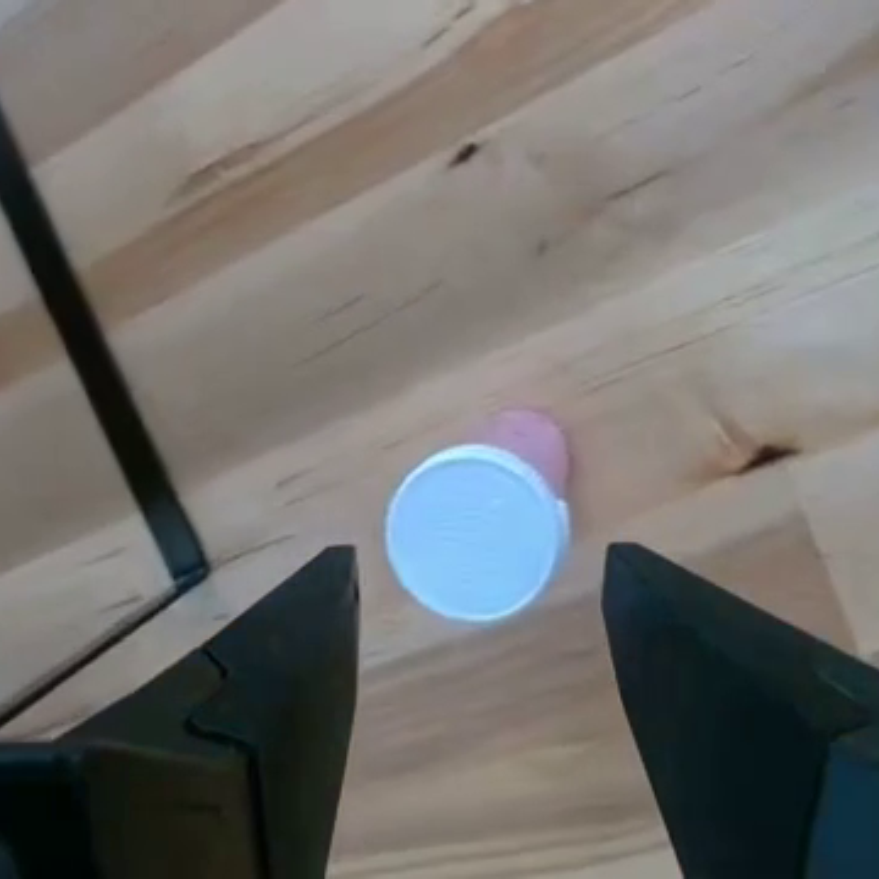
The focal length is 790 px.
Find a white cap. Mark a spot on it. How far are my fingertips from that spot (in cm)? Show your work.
Where the fingertips would meet: at (495, 576), depth ≈ 10.9 cm
White cap: at (474, 531), depth ≈ 12.1 cm
Ahead = object depth − fingertip depth = 12.1 − 10.9 = 1.2 cm
Right of the fingertips ≈ -0.2 cm
Down from the fingertips ≈ -0.5 cm
Distance = √(ahead² + right² + down²) = √(1.2² + (-0.2)² + (-0.5)²) = 1.3 cm
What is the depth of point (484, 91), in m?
0.172
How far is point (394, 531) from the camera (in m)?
0.123
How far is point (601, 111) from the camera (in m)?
0.166
